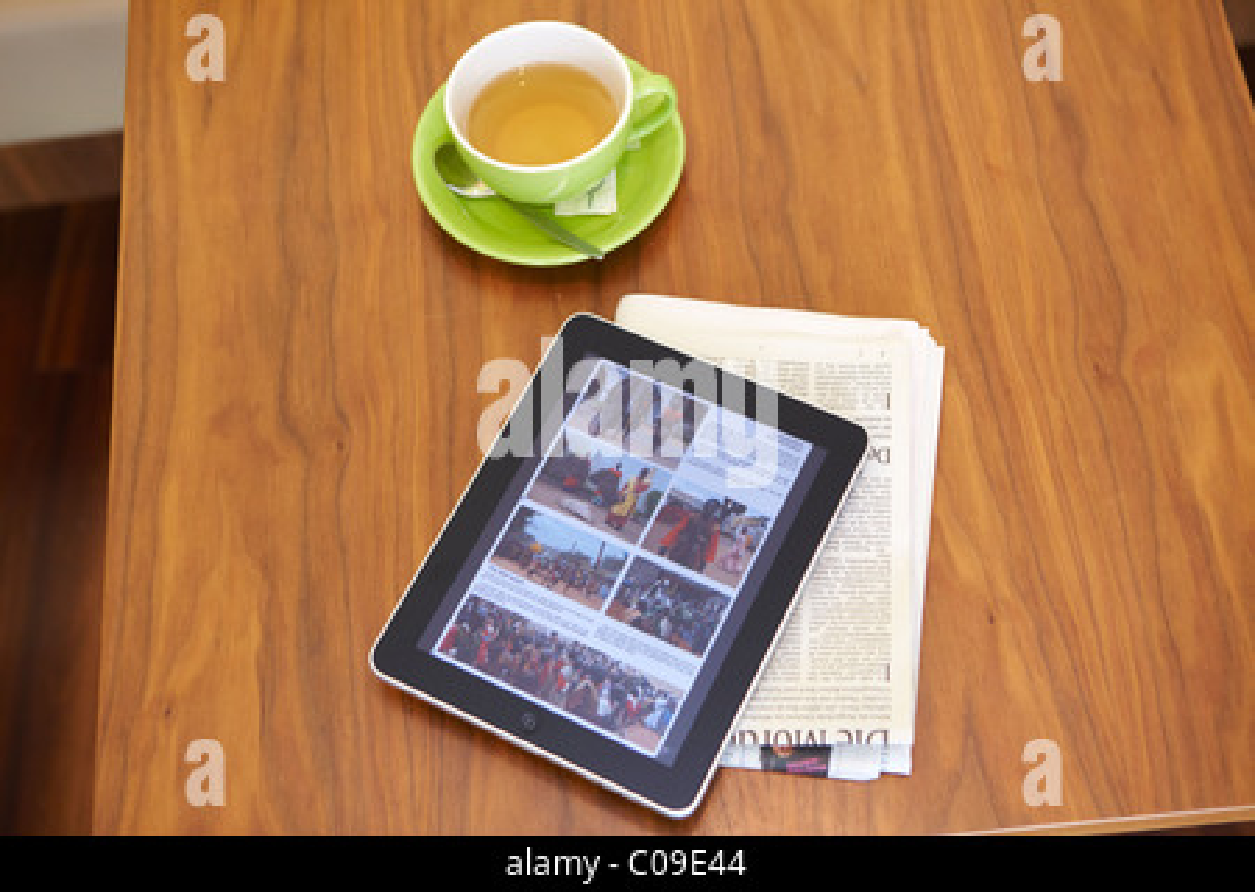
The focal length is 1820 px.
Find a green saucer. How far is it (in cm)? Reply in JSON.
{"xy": [514, 229], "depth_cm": 111.0}
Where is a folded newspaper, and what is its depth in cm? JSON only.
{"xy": [868, 547], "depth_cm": 105.6}
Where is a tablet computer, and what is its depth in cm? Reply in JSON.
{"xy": [623, 561], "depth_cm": 103.7}
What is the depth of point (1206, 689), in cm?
103.5
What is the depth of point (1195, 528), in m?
1.065
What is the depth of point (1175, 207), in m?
1.128
